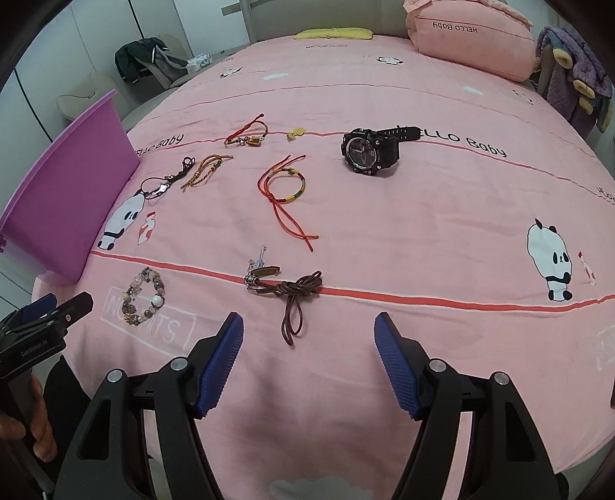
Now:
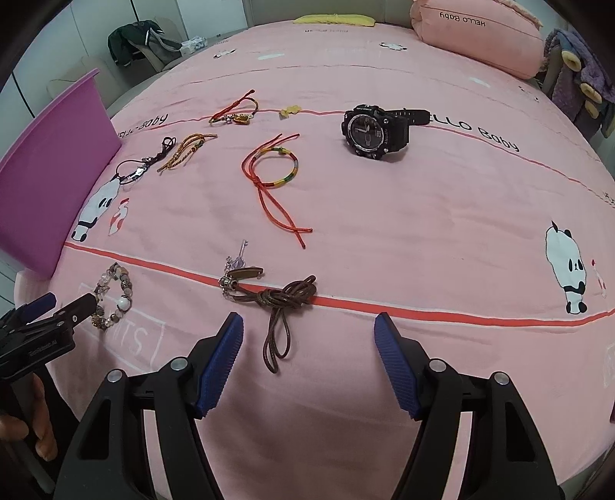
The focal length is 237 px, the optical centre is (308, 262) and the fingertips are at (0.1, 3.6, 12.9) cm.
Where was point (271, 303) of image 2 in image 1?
[287, 291]
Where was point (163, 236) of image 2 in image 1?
[191, 244]
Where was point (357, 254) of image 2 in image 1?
[355, 254]
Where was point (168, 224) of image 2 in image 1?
[196, 234]
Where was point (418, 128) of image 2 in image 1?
[409, 143]
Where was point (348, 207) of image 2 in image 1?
[347, 217]
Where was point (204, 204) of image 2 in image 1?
[226, 216]
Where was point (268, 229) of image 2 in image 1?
[283, 236]
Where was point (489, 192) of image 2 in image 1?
[473, 198]
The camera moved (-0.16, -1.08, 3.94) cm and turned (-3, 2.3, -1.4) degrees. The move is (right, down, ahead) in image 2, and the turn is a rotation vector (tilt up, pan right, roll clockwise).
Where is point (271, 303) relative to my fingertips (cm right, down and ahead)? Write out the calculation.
Same point in image 1: (287, 291)
Lens distortion: small
Corrected for the turn = (287, 291) rotated by (3, -2.3, 1.4) degrees = (277, 278)
Parallax in y = 278 − 303 = -25 px
Pixels from centre = 278 − 262 = 16 px
Depth = (focal length × move down − pixels from centre × move ahead) ÷ parallax = (237 × (-1.08) − 16 × 3.94) ÷ (-25) = (-255.96 − 63.04) ÷ (-25) = -319 ÷ (-25) = 12.8 cm
Right of the camera = (x − centre x) × depth ÷ focal length = (271 − 308) × 12.8 ÷ 237 = -2.0 cm
Down from the camera = (y − centre y) × depth ÷ focal length = (303 − 262) × 12.8 ÷ 237 = 2.2 cm
From the fingertips = (right, down, depth) − fingertips = (-2.0, 2.2, 12.8) − (0.1, 3.6, 12.9) = (-2.1, -1.4, -0.1) cm
Would closing now pinch that exact spot? maybe
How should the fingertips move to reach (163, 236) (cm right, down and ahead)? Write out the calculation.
Same point in image 1: (191, 244)
Lens distortion: too large to triangulate
Depth by eye ≈ 18.2 cm
Right of the camera ≈ -13.0 cm
Down from the camera ≈ -2.3 cm
From the fingertips = (right, down, depth) − fingertips = (-13.0, -2.3, 18.2) − (0.1, 3.6, 12.9) = (-13.1, -5.9, 5.3) cm
Would closing now pinch that exact spot? no
